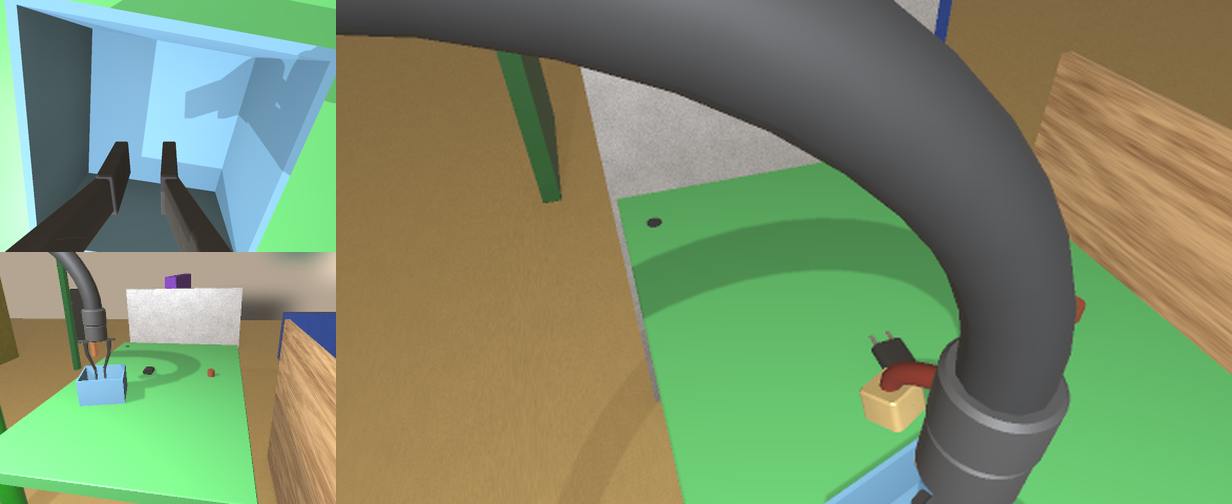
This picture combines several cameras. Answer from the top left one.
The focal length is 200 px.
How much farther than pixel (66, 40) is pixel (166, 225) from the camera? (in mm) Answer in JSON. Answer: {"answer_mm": 31}
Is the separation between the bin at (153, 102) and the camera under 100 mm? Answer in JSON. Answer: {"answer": false}
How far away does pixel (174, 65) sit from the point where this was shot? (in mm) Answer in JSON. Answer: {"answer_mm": 139}
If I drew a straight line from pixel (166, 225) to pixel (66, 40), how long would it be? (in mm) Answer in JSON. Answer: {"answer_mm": 127}
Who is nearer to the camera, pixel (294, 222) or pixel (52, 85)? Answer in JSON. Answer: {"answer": "pixel (52, 85)"}
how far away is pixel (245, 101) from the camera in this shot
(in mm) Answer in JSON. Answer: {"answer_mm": 140}
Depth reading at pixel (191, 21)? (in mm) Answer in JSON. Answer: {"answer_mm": 132}
